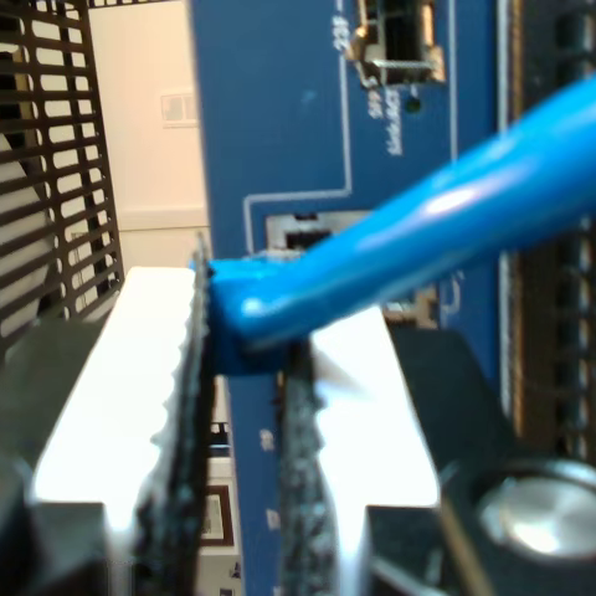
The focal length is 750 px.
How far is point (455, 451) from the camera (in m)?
0.071
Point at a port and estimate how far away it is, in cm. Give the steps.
Location: (391, 50)
Endpoints: (350, 44), (436, 44)
Size in the image = 436 - 350 = 86 px
Actual size ≈ 1.2 cm
Depth = focal length * actual size / size in the image = 750 * 1.2 / 86 = 10.5 cm
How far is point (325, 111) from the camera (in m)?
0.112
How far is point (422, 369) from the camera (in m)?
0.085
